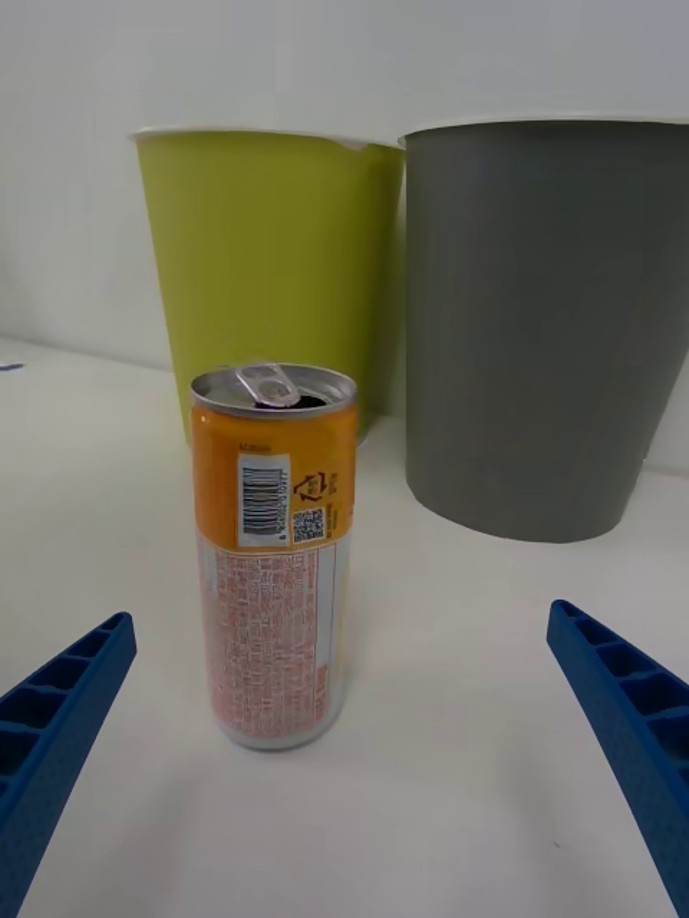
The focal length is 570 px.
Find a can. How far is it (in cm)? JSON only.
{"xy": [273, 474], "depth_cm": 15.8}
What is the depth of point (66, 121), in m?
0.591
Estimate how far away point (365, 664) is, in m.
0.251
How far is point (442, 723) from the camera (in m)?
0.223
